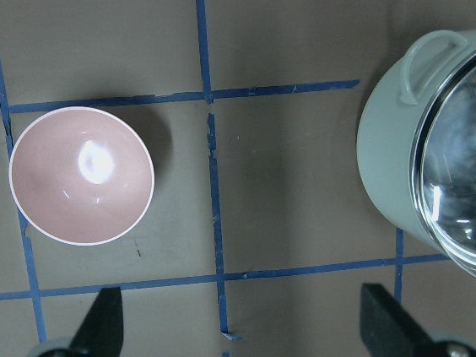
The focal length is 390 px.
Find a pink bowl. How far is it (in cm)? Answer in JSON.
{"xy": [81, 167], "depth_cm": 46.3}
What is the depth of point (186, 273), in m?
0.504
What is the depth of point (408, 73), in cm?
36.9
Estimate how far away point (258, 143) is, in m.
0.477
